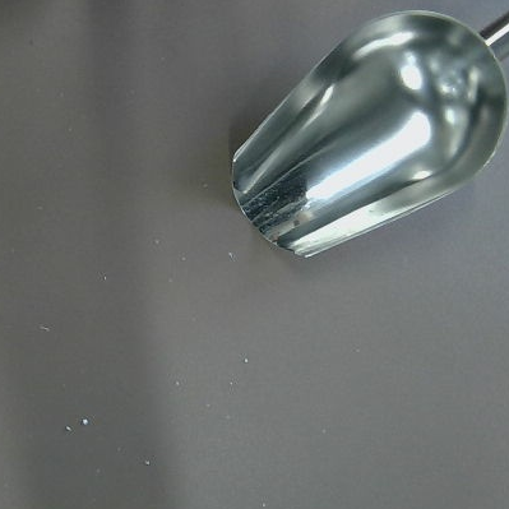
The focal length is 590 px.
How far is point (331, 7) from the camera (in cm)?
33.8
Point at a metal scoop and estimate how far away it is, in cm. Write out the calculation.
Position in the image: (396, 119)
Endpoints: (367, 23), (488, 160)
Size in the image = sqrt((488 - 367)^2 + (160 - 23)^2) = 183 px
Physical size ≈ 9.3 cm
Distance = focal length * physical size / size in the image = 590 * 9.3 / 183 = 30.0 cm
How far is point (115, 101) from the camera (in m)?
0.34
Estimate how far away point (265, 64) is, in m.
0.34
